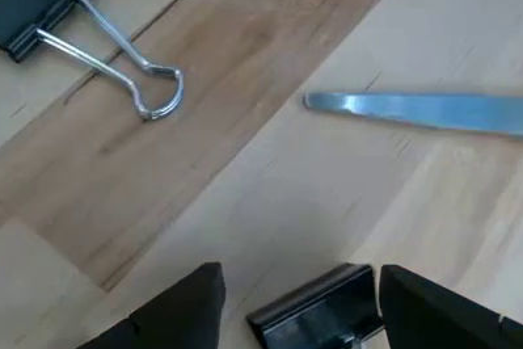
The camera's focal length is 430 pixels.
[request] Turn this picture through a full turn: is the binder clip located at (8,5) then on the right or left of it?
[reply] left
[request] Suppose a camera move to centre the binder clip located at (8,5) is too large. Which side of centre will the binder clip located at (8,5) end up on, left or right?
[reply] right
